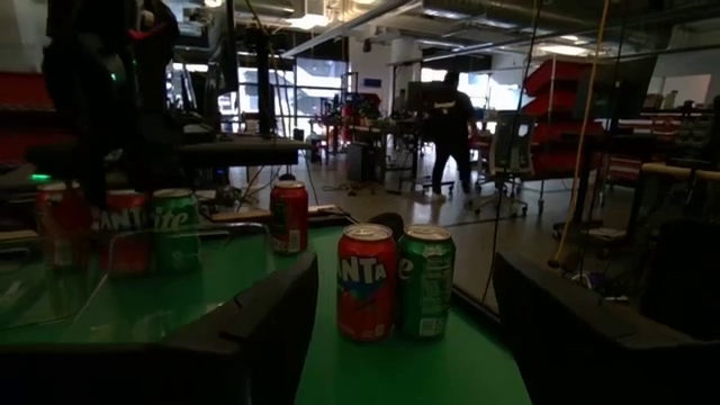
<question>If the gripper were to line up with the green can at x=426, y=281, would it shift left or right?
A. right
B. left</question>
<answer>A.</answer>
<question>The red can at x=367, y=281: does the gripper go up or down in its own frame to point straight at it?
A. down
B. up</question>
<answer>A.</answer>
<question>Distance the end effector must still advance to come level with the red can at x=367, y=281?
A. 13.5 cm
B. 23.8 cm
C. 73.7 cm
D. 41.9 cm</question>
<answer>B.</answer>
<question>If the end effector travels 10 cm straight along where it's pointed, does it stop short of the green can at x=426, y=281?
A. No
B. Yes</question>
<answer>B.</answer>
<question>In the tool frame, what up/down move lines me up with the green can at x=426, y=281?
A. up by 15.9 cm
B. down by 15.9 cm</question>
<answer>B.</answer>
